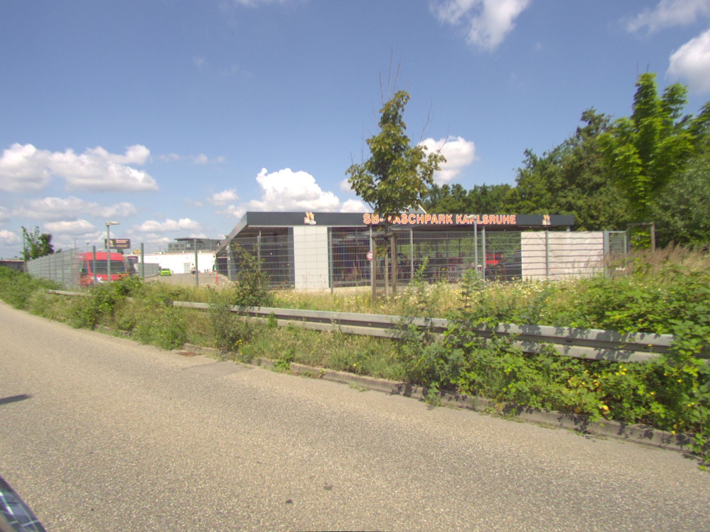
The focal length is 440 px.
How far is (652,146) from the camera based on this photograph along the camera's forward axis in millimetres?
10569

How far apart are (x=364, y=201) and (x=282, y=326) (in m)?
3.45

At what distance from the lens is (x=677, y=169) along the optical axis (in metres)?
10.6

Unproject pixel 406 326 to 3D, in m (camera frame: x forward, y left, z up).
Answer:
(5.95, -0.69, -0.79)

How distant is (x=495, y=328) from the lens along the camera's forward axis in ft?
16.8

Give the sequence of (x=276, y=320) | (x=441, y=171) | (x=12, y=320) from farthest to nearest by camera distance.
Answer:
1. (x=12, y=320)
2. (x=441, y=171)
3. (x=276, y=320)

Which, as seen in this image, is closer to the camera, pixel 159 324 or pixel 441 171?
pixel 159 324

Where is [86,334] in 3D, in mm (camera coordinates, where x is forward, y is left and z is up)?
(11253, 6922, -1724)

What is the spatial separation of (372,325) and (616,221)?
2918 cm

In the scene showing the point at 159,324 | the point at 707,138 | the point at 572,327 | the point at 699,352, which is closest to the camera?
the point at 699,352

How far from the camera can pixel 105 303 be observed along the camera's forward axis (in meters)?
11.4

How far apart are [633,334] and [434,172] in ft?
19.1

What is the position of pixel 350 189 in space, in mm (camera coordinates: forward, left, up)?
(9452, 91, 1587)

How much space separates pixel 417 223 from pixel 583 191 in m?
18.2

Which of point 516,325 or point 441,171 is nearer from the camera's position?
point 516,325

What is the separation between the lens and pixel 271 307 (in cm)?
800

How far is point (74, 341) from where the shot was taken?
10.1 metres

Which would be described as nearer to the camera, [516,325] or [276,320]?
[516,325]

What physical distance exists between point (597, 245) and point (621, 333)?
42.1 ft

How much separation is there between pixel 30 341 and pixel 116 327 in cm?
179

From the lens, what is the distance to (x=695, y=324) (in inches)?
171

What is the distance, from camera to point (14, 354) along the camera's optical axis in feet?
26.9

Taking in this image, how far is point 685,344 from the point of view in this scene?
4090 mm
